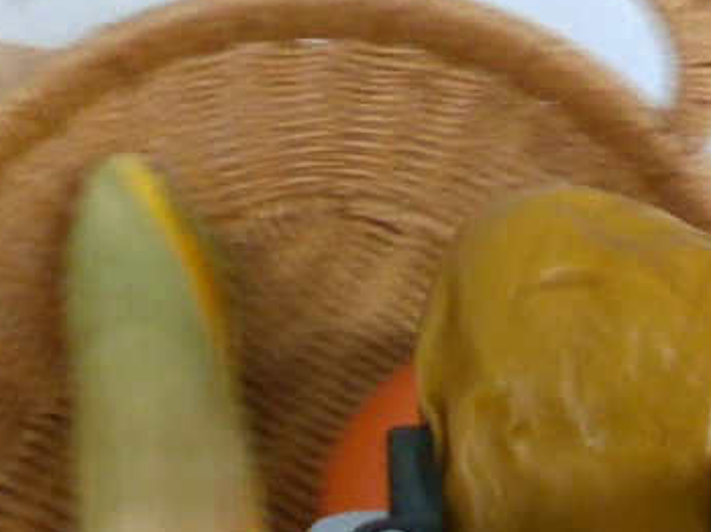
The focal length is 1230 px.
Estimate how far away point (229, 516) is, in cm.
34.3
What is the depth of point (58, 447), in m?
0.38
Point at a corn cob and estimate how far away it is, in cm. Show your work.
Pixel: (141, 412)
Opposite edges: (73, 417), (244, 412)
Span in pixels = sqrt((244 - 73)^2 + (417 - 412)^2) = 171 px
Real span: about 4.8 cm
Distance from the camera = focal length * real span / span in pixels = 1230 * 4.8 / 171 = 34.5 cm
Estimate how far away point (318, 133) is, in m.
0.40
